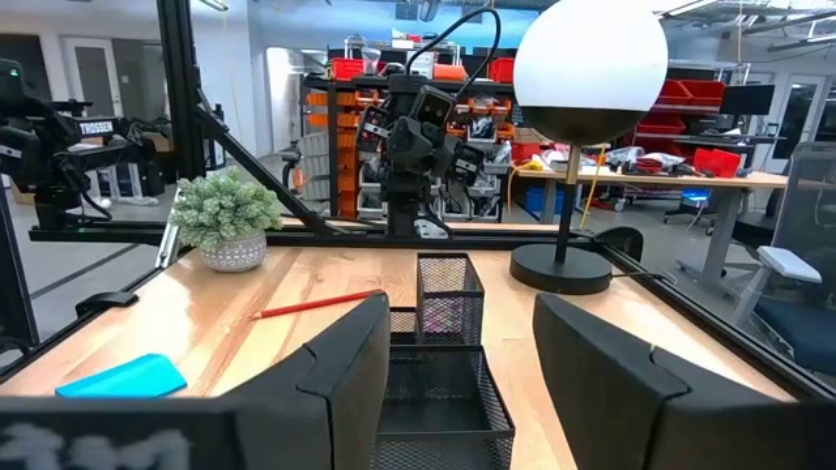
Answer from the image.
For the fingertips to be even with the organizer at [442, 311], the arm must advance 22.7 centimetres.
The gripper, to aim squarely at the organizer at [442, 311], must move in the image down.
